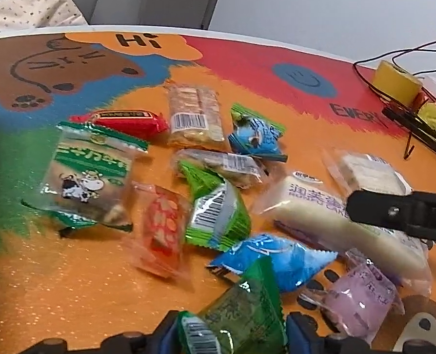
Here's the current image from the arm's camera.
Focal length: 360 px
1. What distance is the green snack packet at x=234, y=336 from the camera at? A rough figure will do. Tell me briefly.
Estimated at 13 cm.
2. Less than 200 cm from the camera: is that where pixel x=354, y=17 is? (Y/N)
Y.
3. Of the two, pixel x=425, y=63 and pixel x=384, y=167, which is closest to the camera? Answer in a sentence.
Pixel x=384, y=167 is closest.
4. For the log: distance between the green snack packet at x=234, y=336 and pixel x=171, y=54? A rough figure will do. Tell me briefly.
approx 34 cm
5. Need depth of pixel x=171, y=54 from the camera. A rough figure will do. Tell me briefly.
Somewhere near 40 cm.
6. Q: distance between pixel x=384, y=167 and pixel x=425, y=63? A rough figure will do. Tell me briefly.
Close to 73 cm.
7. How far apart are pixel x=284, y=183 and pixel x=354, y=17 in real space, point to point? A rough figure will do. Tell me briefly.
Approximately 106 cm.
